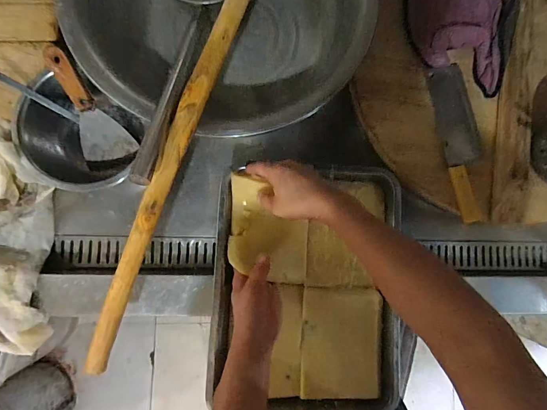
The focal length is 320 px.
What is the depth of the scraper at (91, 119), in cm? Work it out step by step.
Edges: (44, 48), (130, 154)
Real size ≈ 22.4 cm
Size in the image = √((130 - 44)² + (154 - 48)²) = 136 px
Depth = focal length × real size / size in the image = 320 × 22.4 / 136 = 52.7 cm
